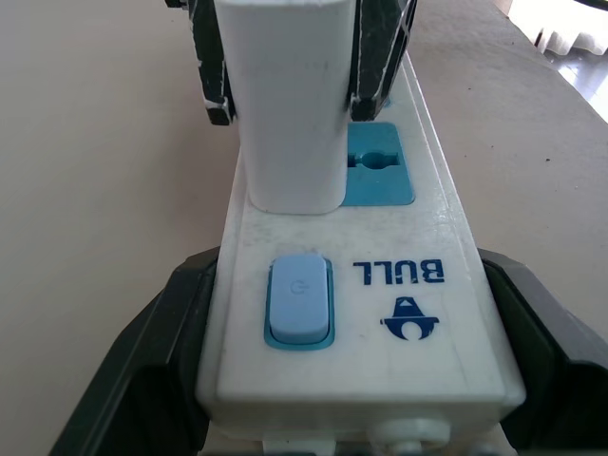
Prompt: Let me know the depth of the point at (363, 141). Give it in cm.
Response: About 10.9 cm

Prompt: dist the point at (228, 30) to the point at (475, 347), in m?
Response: About 0.070 m

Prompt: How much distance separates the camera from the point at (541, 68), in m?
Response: About 0.198 m

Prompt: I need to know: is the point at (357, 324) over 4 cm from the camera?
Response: Yes

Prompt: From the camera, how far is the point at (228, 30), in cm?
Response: About 6.0 cm

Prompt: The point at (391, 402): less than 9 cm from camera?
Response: Yes

